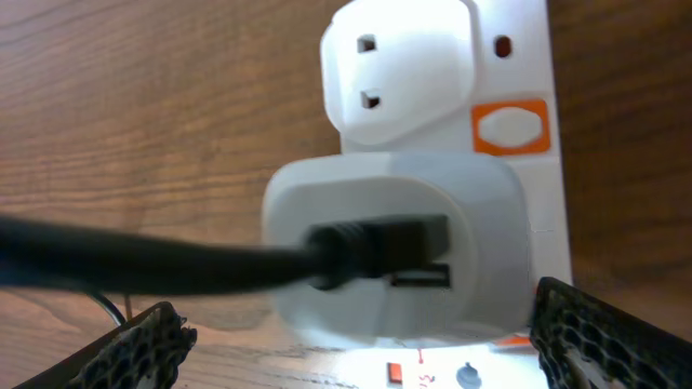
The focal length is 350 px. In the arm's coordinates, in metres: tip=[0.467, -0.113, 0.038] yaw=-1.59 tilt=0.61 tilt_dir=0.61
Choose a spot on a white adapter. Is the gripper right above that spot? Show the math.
White adapter: pixel (354, 187)
Going straight down, the gripper lands at: (342, 321)
Gap right in the picture ≈ 0.008 m
Gap up in the picture ≈ 0.035 m
Picture right, in the arm's axes = (cos(yaw), sin(yaw)) = (cos(-1.59), sin(-1.59)) = (-0.019, -1.000)
Picture up, in the arm's axes = (-sin(yaw), cos(yaw)) = (1.000, -0.019)
Move = gap right × picture right + gap up × picture up = 0.008 × (-0.019, -1.000) + 0.035 × (1.000, -0.019) = (0.035, -0.009) m
Target = tip + move = (0.467, -0.113) + (0.035, -0.009) = (0.502, -0.122) m
Distance to move = √(0.035² + (-0.009)²) = 0.036 m
Lined up (within 0.02 m)? 0.036 ≥ 0.02, so no
